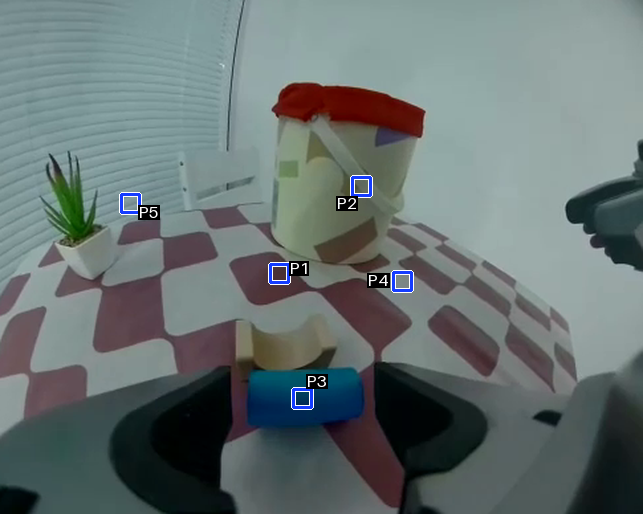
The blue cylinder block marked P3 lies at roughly 8.8 centimeters from the camera.
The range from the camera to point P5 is 37.3 centimeters.
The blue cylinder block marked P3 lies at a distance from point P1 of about 14.4 centimeters.
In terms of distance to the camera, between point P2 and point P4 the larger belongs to point P4.
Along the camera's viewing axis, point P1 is 21.6 centimeters out.
